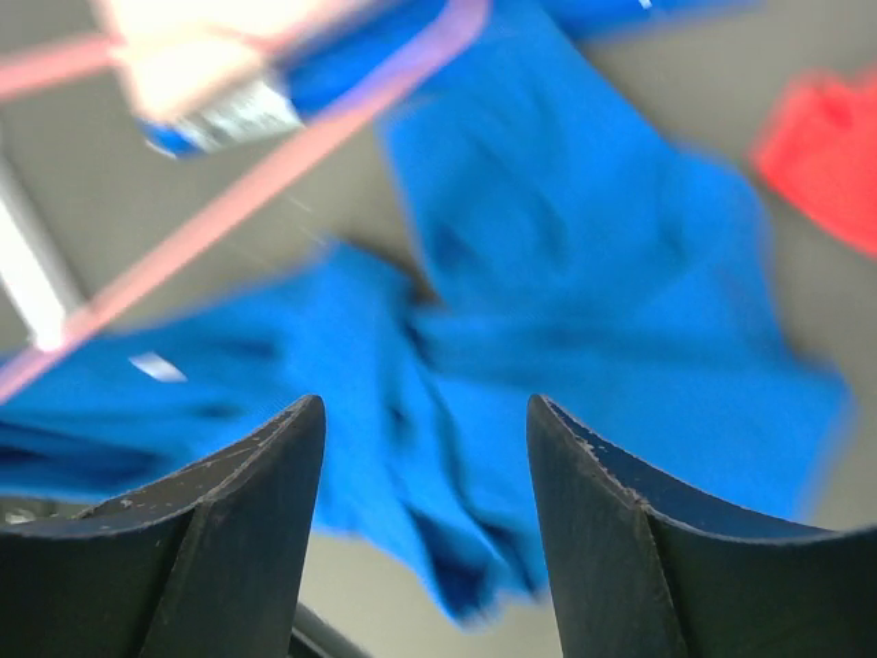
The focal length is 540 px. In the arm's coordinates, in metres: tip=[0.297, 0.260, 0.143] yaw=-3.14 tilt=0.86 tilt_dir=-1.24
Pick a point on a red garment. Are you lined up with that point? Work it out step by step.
Red garment: pixel (814, 156)
Spot straight below the gripper: (505, 364)
Error right in the picture ~ 0.119 m
Error up in the picture ~ 0.087 m
Picture right, in the arm's axes = (cos(yaw), sin(yaw)) = (cos(-3.14), sin(-3.14)) = (-1.000, -0.002)
Picture up, in the arm's axes = (-sin(yaw), cos(yaw)) = (0.002, -1.000)
Move = error right * picture right + error up * picture up = 0.119 * (-1.000, -0.002) + 0.087 * (0.002, -1.000) = (-0.119, -0.087) m
Goal = tip + move = (0.297, 0.260) + (-0.119, -0.087) = (0.178, 0.173) m
Length of the move = sqrt((-0.119)**2 + (-0.087)**2) = 0.147 m
Lined up (within 0.02 m)? 0.147 >= 0.02, so no
